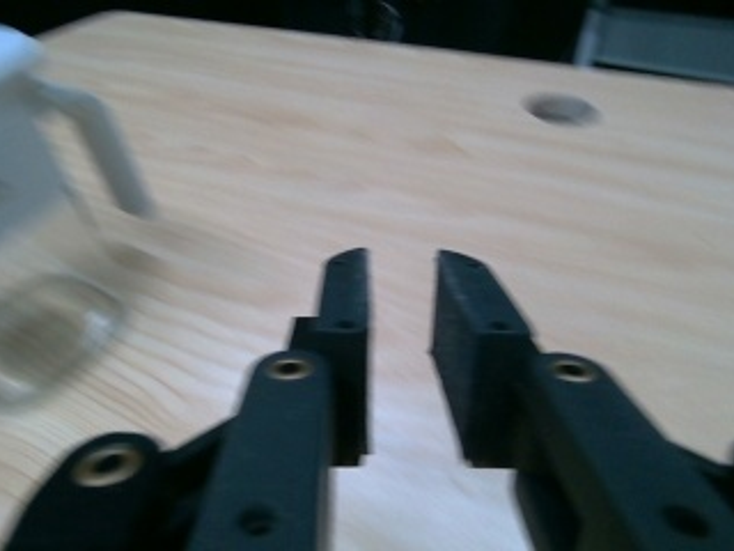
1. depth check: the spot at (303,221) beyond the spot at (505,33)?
No
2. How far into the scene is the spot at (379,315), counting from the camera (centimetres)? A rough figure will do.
22 centimeters
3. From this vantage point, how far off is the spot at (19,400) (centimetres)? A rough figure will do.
19 centimeters
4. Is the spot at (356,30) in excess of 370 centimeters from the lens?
No
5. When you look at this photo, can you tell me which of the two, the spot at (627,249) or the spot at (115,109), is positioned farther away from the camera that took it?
The spot at (115,109)
